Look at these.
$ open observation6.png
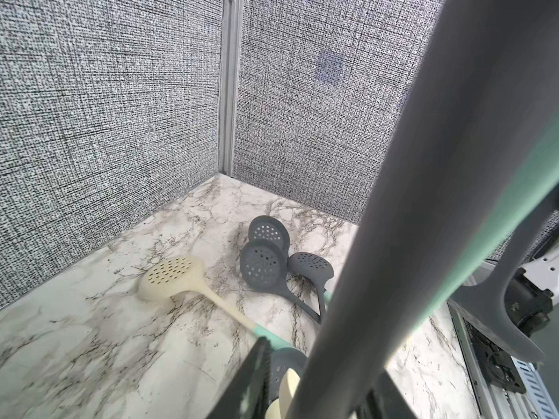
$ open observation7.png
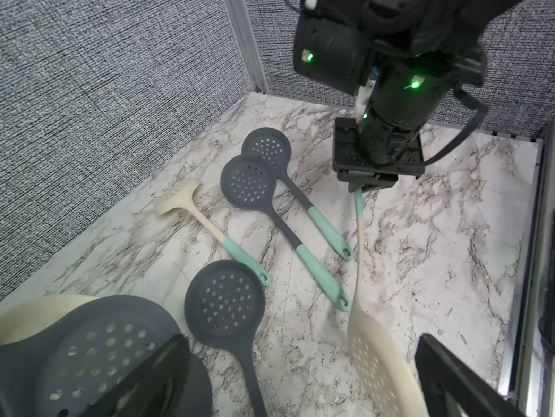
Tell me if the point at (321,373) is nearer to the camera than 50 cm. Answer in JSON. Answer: {"result": true}
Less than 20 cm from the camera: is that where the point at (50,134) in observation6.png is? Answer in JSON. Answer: {"result": false}
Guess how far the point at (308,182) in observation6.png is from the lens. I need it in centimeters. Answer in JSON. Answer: {"result_cm": 76.1}
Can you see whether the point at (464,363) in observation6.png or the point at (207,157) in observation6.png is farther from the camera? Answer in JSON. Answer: {"result": "point at (207,157) in observation6.png"}
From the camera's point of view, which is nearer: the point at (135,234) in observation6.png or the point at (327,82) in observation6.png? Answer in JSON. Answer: {"result": "point at (135,234) in observation6.png"}
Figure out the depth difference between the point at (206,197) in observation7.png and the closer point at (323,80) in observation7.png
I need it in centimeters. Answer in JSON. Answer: {"result_cm": 28.9}
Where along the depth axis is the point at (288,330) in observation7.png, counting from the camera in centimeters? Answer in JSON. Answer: {"result_cm": 29.4}
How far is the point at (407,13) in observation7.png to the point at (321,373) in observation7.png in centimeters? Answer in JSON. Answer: {"result_cm": 31.1}
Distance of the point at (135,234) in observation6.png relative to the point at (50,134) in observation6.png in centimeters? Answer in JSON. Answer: {"result_cm": 19.5}
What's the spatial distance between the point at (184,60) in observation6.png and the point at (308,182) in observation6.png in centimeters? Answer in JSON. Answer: {"result_cm": 43.3}
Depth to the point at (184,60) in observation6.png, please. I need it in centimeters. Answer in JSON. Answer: {"result_cm": 55.6}
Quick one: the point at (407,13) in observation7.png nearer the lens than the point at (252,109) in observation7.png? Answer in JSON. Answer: {"result": true}
